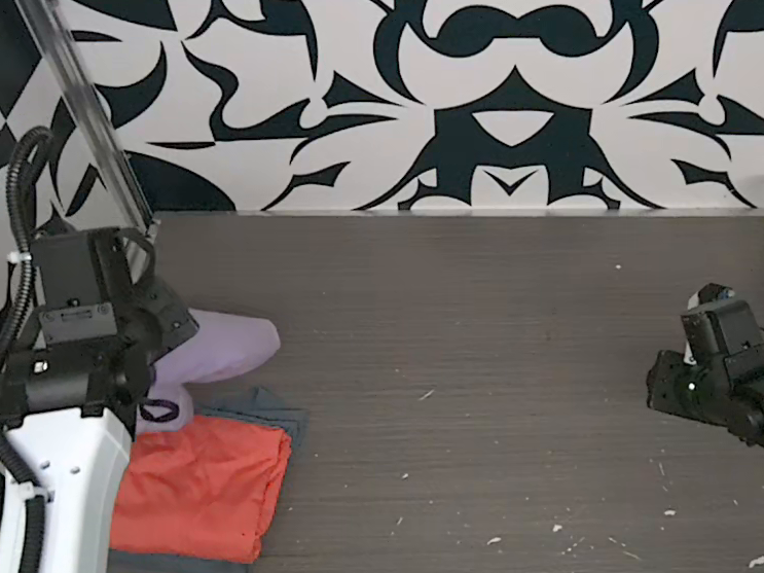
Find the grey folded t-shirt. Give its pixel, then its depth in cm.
(276, 408), 100.6 cm
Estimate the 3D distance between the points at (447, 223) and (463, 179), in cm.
7.6
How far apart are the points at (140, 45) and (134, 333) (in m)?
0.59
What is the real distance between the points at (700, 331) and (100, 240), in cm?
51.9
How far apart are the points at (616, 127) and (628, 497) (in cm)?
54.1
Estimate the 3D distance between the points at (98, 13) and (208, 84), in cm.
15.9
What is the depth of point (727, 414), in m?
0.68
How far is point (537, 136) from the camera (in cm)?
117.7
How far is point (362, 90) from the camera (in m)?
1.11
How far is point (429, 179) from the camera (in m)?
1.24
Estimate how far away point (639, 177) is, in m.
1.24
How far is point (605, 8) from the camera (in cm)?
102.0
